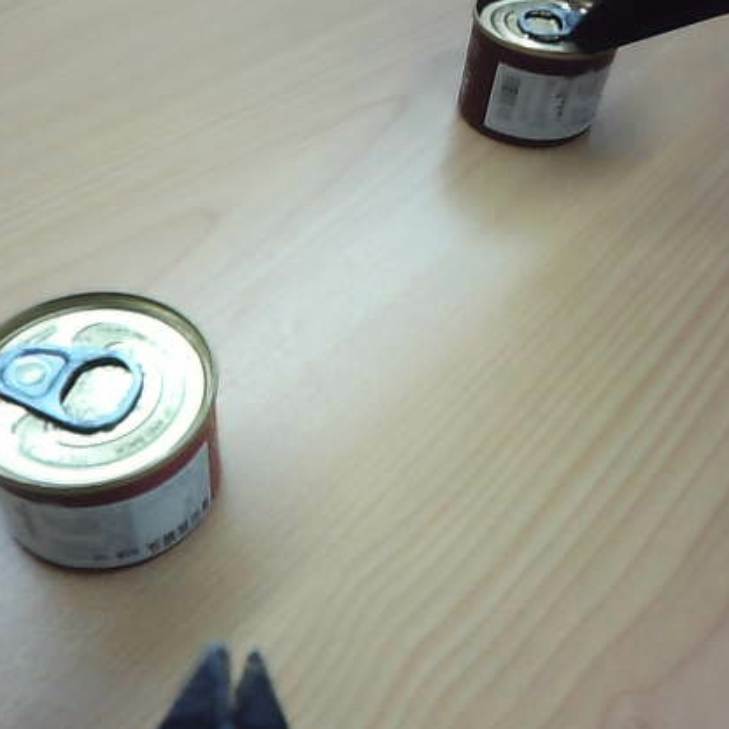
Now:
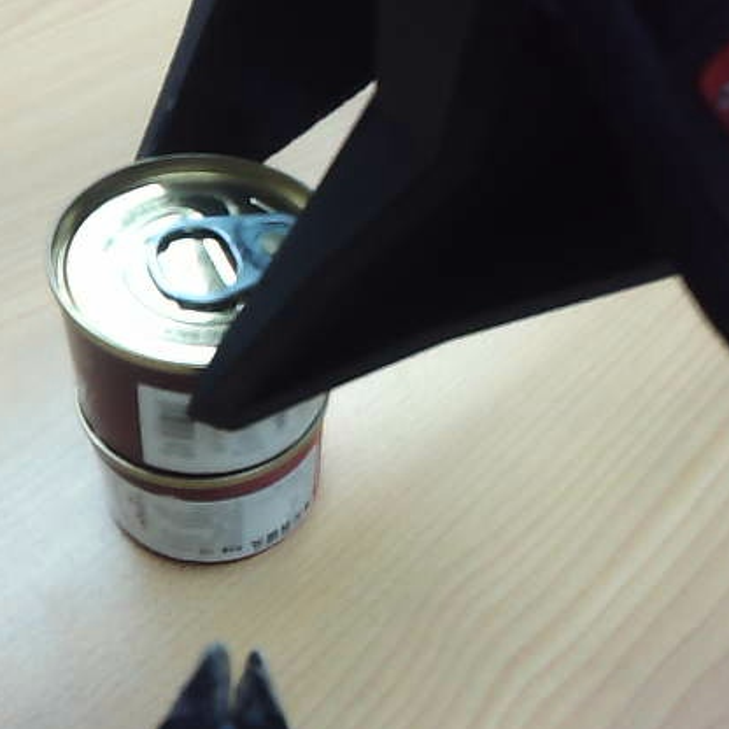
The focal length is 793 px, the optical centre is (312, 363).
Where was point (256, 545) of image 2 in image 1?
[153, 548]
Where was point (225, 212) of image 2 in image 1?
moved
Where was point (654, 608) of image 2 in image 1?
[557, 587]
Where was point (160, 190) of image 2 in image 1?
moved
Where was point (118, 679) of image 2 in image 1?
[19, 694]
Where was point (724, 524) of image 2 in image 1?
[625, 501]
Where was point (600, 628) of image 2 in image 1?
[504, 610]
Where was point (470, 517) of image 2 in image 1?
[378, 509]
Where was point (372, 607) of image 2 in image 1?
[279, 604]
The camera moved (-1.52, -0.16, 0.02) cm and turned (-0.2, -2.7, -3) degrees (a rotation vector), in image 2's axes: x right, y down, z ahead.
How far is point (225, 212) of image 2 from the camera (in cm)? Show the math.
In image 1: it moved, so can't triangulate
Depth by eye: about 14.7 cm
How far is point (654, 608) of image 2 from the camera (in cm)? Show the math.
In image 1: (557, 587)
Lens distortion: small
Without the rotation = (557, 587) rotated by (0.2, 2.7, 3) degrees = (586, 601)
Shift in x = 586 - 654 = -68 px
Pixels from centre = 586 - 312 = 274 px
Depth = (focal length * move right - pixels from centre * move ahead) / shift = (793 * (-1.52) - 274 * 0.02) / (-68) = (-1205.36 - 5.48) / (-68) = -1210.84 / (-68) = 17.8 cm
